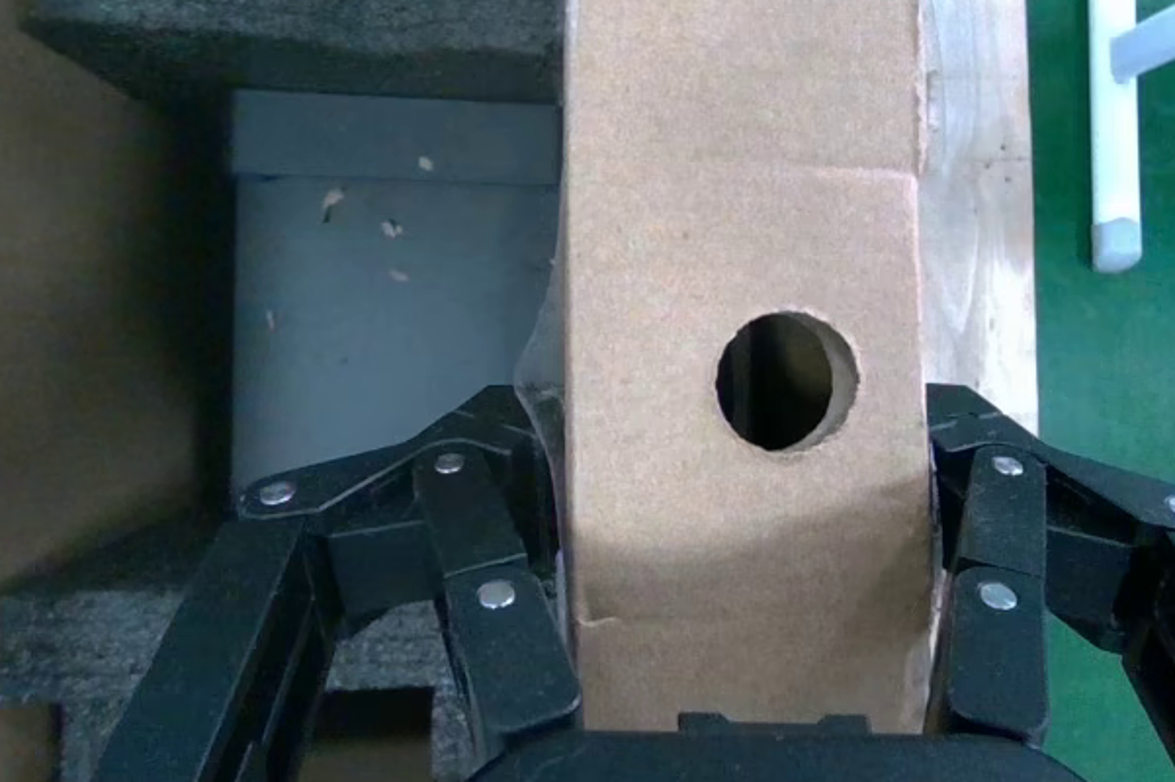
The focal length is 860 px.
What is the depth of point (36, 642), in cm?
31.3
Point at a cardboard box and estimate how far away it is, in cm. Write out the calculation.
Location: (747, 571)
Edge pixels: (566, 292), (918, 288)
Apparent size = √((918 − 566)² + (292 − 288)²) = 352 px
Actual size ≈ 5.0 cm
Distance = focal length × actual size ÷ apparent size = 860 × 5.0 ÷ 352 = 12.2 cm
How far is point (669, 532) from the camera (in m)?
0.114
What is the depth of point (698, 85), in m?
0.117
